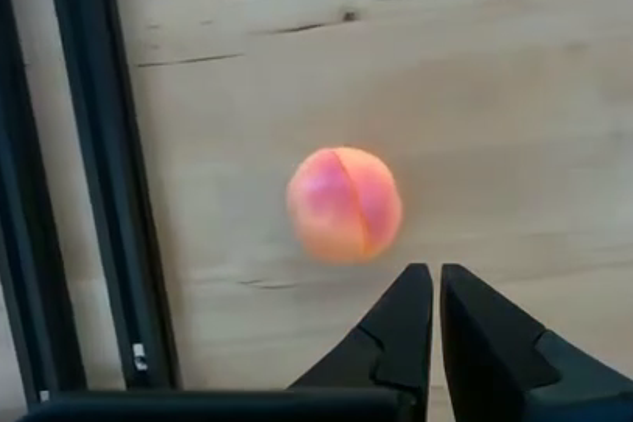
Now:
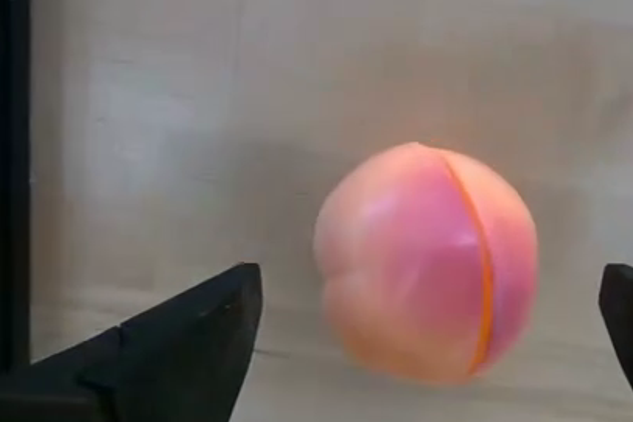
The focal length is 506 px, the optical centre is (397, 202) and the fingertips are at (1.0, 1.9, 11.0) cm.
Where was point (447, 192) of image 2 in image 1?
[335, 169]
